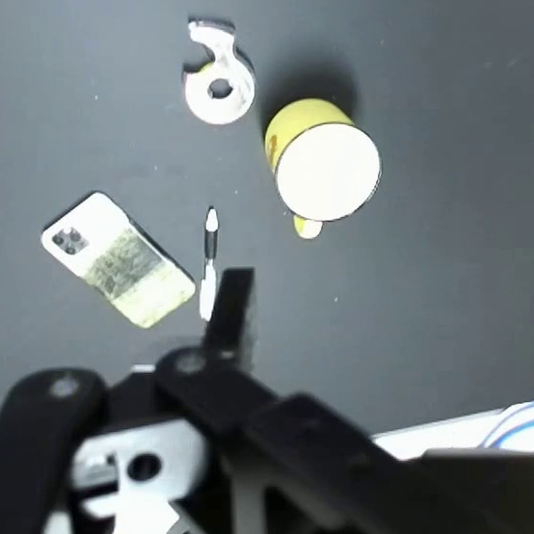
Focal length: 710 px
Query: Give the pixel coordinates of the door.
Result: Door not found.
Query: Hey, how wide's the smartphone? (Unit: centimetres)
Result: 7.6 cm.
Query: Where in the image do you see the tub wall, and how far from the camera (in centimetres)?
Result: Not in this picture.
